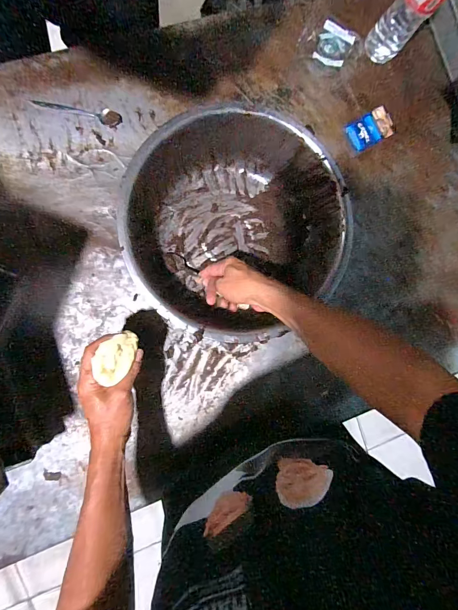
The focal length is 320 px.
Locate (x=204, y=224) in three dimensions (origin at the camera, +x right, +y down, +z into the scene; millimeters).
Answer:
(-45, -148, 593)

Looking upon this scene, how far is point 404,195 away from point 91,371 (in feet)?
2.19

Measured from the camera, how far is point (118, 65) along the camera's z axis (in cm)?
55.6

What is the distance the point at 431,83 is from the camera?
633 mm

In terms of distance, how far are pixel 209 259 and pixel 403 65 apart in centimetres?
53.8

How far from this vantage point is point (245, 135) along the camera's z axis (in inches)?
22.38

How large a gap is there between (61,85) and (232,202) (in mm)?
347

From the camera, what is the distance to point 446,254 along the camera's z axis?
2.251ft

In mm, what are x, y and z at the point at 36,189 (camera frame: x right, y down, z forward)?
(-319, -192, 537)

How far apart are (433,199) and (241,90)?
443mm

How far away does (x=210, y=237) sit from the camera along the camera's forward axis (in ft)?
1.96

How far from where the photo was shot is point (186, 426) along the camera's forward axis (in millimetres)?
594

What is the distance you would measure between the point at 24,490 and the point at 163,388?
28.4cm

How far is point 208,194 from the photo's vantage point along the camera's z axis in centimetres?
59.1

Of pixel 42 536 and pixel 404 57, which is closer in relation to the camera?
pixel 42 536

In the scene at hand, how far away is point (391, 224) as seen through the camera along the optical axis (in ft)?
2.14

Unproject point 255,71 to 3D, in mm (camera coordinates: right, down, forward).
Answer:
(50, -432, 599)

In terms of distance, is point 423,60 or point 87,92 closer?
point 87,92

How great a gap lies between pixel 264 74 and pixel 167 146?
23.9 centimetres

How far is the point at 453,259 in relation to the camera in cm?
68.4
